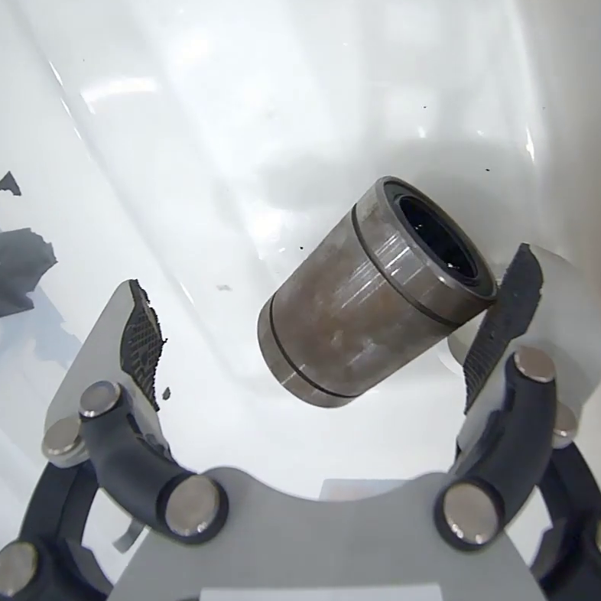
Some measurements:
What's the biggest dimension of the metal cylinder near [362, 303]?
Answer:
~8.1cm
What's the metal cylinder near [362, 303]'s width?
Answer:
~4.7cm
